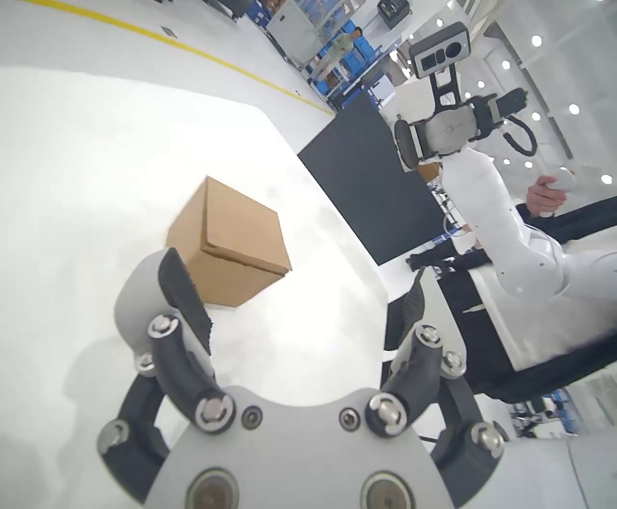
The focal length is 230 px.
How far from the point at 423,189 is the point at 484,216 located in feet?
2.269

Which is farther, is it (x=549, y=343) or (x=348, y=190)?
(x=348, y=190)

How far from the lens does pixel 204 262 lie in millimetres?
170

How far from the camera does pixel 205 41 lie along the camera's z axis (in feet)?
7.247

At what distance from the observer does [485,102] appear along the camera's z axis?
0.240 m

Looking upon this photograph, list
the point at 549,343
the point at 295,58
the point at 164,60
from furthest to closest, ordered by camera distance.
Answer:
the point at 295,58 → the point at 164,60 → the point at 549,343

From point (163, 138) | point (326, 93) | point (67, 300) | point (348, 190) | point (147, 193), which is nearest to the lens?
point (67, 300)

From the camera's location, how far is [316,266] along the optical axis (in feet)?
1.371

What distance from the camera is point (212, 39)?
237.6 cm

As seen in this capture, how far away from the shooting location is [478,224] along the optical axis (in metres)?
0.422

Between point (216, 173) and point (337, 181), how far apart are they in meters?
0.902

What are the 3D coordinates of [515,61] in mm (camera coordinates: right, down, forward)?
(4877, -4474, 4614)

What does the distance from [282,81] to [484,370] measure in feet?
14.896

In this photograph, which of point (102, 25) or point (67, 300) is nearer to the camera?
point (67, 300)

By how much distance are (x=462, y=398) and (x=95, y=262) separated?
245 millimetres

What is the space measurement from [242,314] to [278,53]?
6.118 meters

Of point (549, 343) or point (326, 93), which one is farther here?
point (326, 93)

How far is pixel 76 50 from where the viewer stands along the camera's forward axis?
1.014 meters

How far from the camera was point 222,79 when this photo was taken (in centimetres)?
209.7

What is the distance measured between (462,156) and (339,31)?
6737 millimetres

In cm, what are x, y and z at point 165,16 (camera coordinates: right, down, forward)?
(-122.4, -217.8, 187.0)

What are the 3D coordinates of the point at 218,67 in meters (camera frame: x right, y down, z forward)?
(-0.802, -1.848, 2.139)

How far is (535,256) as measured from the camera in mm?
388
